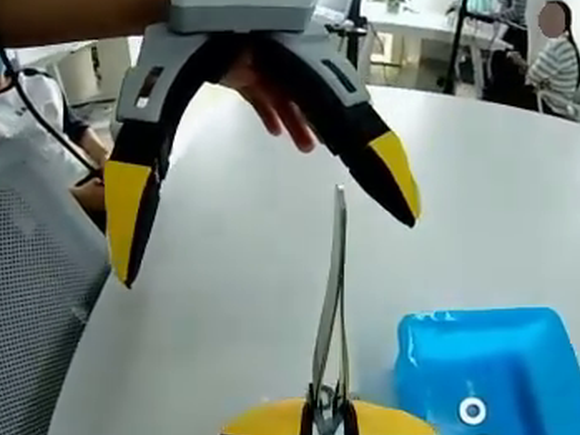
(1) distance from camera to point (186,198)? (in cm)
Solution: 39.0
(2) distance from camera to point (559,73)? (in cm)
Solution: 145.8
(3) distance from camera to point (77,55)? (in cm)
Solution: 277.0
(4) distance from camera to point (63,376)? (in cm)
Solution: 24.1
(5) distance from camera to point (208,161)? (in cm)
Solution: 45.4
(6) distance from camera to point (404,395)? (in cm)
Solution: 18.2
